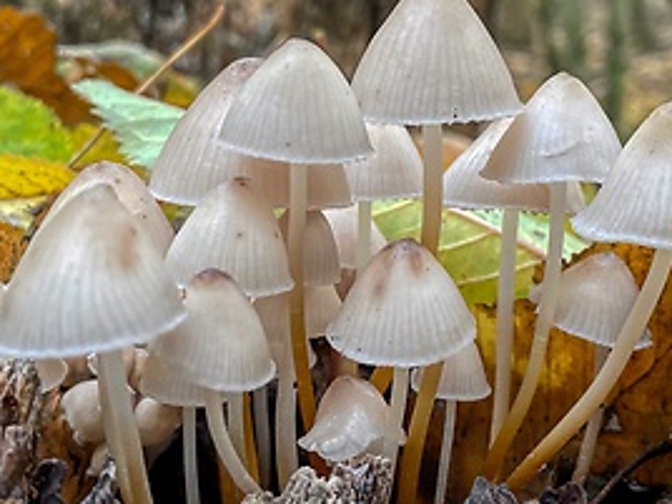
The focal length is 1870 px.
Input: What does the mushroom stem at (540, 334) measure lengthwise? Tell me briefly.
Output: It comes to about 0.036 m.
